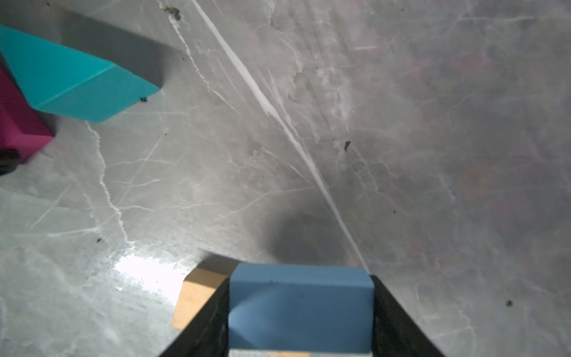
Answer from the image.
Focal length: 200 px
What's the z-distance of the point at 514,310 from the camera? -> The camera is 127 mm from the point at 514,310.
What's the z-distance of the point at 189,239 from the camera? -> The camera is 119 mm from the point at 189,239.
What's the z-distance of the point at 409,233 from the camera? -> The camera is 124 mm from the point at 409,233.
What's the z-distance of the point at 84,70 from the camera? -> The camera is 88 mm from the point at 84,70.
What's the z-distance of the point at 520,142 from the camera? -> The camera is 125 mm from the point at 520,142.
